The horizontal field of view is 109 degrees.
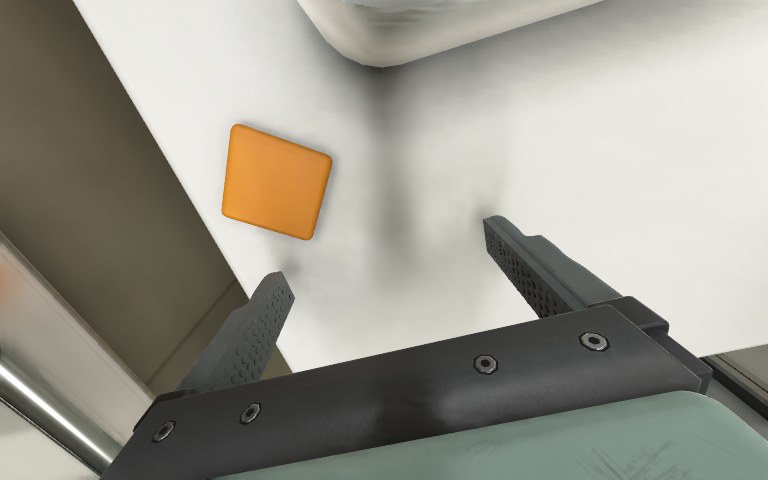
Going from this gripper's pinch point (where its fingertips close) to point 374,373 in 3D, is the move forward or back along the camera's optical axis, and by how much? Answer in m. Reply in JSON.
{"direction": "back", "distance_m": 0.092}

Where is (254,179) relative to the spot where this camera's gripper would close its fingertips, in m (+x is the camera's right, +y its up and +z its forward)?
(-0.068, 0.043, -0.007)

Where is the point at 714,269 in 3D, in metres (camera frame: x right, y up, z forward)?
(0.221, -0.020, 0.185)

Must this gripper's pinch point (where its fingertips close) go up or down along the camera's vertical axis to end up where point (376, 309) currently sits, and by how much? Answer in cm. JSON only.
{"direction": "down", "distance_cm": 3.7}

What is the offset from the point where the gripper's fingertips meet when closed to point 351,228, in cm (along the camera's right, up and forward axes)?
(-1.9, 1.8, 1.5)

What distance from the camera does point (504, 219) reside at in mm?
135

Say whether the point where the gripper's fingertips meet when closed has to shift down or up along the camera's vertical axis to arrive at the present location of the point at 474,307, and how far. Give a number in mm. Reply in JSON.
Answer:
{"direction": "down", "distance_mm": 36}

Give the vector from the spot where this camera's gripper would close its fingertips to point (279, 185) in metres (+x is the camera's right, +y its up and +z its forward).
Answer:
(-0.055, 0.040, -0.005)

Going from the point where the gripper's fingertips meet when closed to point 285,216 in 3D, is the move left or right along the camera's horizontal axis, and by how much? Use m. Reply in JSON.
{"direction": "left", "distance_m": 0.055}

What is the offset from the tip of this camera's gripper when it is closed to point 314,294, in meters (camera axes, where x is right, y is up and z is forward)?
(-0.047, -0.025, 0.034)

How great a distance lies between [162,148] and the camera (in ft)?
0.481

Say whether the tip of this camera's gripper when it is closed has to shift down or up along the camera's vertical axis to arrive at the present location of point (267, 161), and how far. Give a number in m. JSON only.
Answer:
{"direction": "up", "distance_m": 0.052}

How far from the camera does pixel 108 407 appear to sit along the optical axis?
0.138m

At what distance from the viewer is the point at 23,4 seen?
0.604 ft

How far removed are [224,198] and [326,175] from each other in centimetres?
5.7

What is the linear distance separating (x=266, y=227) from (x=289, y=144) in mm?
49

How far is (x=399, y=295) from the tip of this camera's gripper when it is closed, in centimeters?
4.6

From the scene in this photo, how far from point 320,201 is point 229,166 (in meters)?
0.049

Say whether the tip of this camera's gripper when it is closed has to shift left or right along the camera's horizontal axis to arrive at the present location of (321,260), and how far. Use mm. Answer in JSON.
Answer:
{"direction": "left", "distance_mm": 39}

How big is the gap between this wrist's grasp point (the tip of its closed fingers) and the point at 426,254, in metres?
0.036
